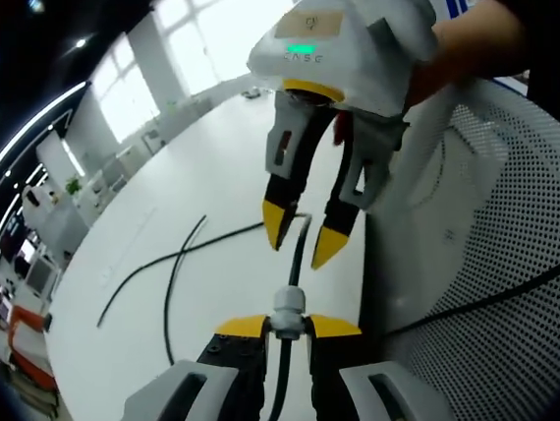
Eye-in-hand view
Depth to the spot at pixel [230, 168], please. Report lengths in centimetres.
54.9 cm
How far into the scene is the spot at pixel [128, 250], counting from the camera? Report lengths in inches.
17.4 in
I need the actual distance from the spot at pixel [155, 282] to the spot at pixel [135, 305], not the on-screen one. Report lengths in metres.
0.069 m
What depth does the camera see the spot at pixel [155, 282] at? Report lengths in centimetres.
32.7 cm
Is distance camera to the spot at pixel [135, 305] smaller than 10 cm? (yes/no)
no
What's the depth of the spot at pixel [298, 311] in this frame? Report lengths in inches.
4.4 in
